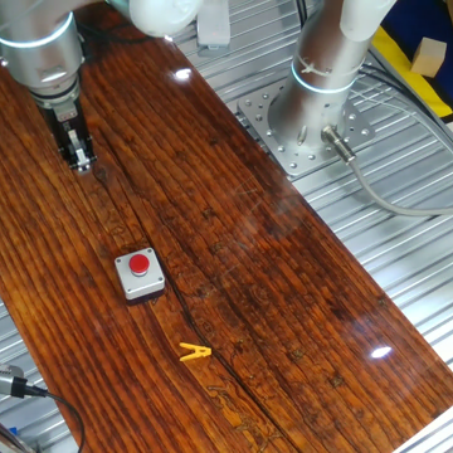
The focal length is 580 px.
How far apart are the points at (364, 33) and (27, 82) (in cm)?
56.5
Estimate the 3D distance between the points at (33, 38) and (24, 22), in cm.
2.5
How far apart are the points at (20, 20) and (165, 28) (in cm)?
16.0
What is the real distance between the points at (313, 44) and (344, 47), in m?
0.054
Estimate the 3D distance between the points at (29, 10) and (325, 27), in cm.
53.9
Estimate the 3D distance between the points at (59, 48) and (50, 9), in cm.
5.5
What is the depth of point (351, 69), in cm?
103.5
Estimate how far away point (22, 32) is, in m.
0.650
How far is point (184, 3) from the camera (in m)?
0.614
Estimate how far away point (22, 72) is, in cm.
71.1
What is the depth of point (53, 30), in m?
0.667
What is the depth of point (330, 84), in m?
1.060
